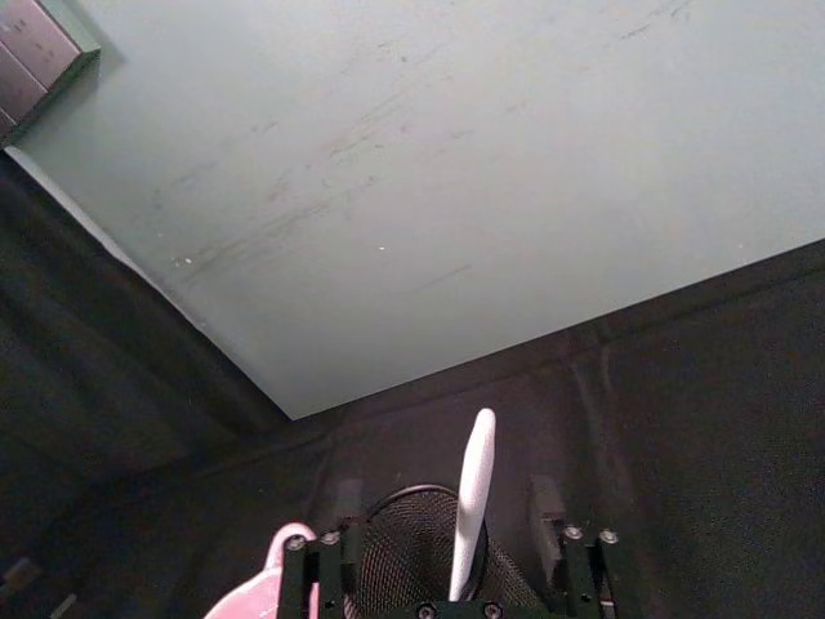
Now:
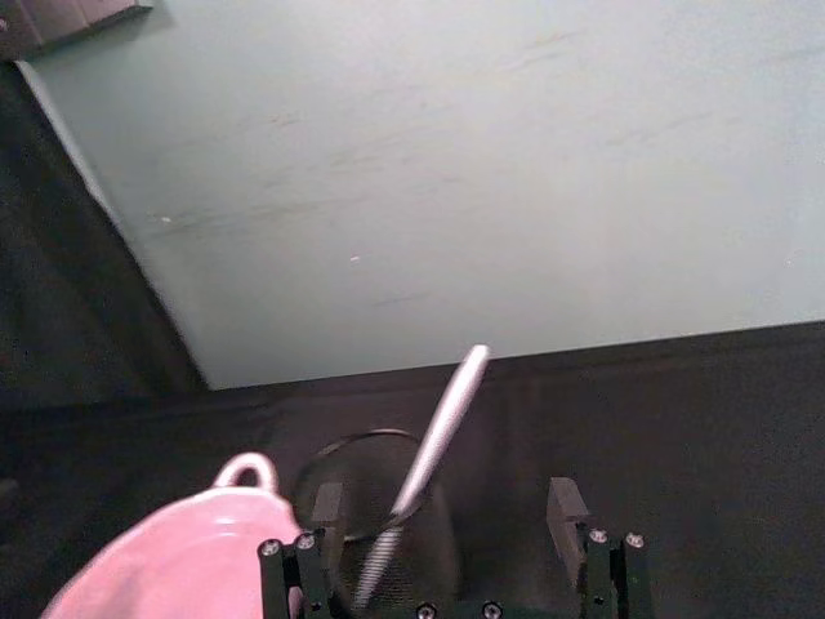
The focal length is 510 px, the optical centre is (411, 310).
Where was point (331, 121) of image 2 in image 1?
[314, 111]
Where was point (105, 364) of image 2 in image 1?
[178, 413]
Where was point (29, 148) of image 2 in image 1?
[42, 231]
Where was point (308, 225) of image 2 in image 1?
[325, 226]
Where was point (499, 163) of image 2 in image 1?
[507, 98]
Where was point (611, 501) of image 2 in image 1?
[733, 500]
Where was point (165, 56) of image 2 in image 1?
[131, 97]
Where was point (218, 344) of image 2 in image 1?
[278, 366]
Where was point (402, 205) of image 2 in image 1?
[415, 177]
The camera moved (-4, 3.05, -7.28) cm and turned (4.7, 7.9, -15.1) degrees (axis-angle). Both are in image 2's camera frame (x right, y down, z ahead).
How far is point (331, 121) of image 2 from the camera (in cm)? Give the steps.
Same point in image 1: (314, 111)
Lens distortion: small
Without the rotation = (314, 111) rotated by (-4.7, -7.9, 15.1) degrees = (294, 125)
Shift in x = 294 - 331 = -37 px
Pixels from centre = 294 - 411 = -117 px
Depth = (focal length * move right - pixels from centre * move ahead) / shift = (510 * (-4) - (-117) * (-7.28)) / (-37) = (-2040 - 851.76) / (-37) = -2891.76 / (-37) = 78.2 cm
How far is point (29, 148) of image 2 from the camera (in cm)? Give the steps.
Same point in image 1: (42, 231)
Lens distortion: small
Without the rotation = (42, 231) rotated by (-4.7, -7.9, 15.1) degrees = (-36, 155)
Shift in x = -36 - 29 = -65 px
Pixels from centre = -36 - 411 = -447 px
Depth = (focal length * move right - pixels from centre * move ahead) / shift = (510 * (-4) - (-447) * (-7.28)) / (-65) = (-2040 - 3254.16) / (-65) = -5294.16 / (-65) = 81.4 cm
